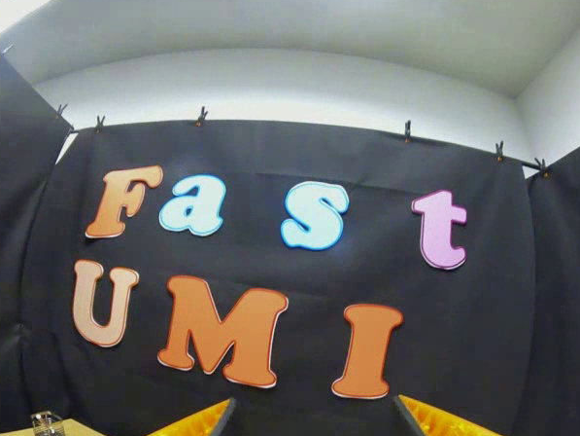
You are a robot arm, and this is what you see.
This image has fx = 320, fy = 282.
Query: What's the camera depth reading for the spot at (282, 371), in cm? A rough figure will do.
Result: about 66 cm
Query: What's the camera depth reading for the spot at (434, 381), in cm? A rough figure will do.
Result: about 62 cm
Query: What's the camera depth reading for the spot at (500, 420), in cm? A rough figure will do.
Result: about 55 cm
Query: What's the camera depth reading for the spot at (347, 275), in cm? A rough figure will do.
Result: about 73 cm
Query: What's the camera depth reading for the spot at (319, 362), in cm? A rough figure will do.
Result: about 66 cm
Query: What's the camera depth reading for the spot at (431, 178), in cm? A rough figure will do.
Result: about 83 cm
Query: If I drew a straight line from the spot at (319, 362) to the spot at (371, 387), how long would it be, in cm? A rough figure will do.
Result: about 14 cm
